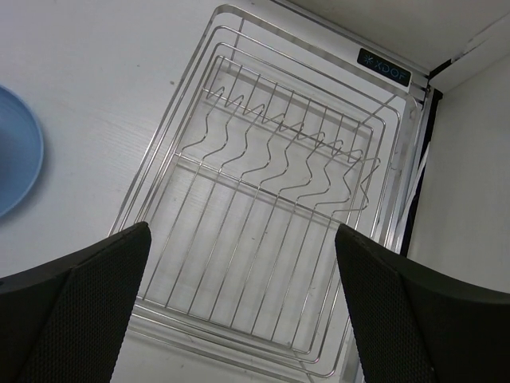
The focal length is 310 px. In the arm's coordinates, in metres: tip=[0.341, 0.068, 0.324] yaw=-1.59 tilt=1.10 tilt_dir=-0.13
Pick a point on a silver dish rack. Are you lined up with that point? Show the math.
Silver dish rack: at (284, 151)
Going straight down, the gripper lands at: (203, 250)
Error right in the image ≈ 0.118 m
Error up in the image ≈ 0.155 m
Image right, in the arm's axes = (cos(yaw), sin(yaw)) = (cos(-1.59), sin(-1.59)) = (-0.019, -1.000)
Image up, in the arm's axes = (-sin(yaw), cos(yaw)) = (1.000, -0.019)
Move = error right × image right + error up × image up = 0.118 × (-0.019, -1.000) + 0.155 × (1.000, -0.019) = (0.153, -0.121) m
Goal = tip + move = (0.341, 0.068) + (0.153, -0.121) = (0.494, -0.053) m
Distance to move = √(0.153² + (-0.121)²) = 0.195 m
Lined up (within 0.02 m)? 0.195 ≥ 0.02, so no
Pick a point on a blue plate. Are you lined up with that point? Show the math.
Blue plate: at (21, 147)
Going straight down, the gripper lands at: (203, 250)
Error right in the image ≈ -0.248 m
Error up in the image ≈ 0.130 m
Image right, in the arm's axes = (cos(yaw), sin(yaw)) = (cos(-1.59), sin(-1.59)) = (-0.019, -1.000)
Image up, in the arm's axes = (-sin(yaw), cos(yaw)) = (1.000, -0.019)
Move = error right × image right + error up × image up = -0.248 × (-0.019, -1.000) + 0.130 × (1.000, -0.019) = (0.135, 0.246) m
Goal = tip + move = (0.341, 0.068) + (0.135, 0.246) = (0.476, 0.314) m
Distance to move = √(0.135² + 0.246²) = 0.281 m
Lined up (within 0.02 m)? 0.281 ≥ 0.02, so no
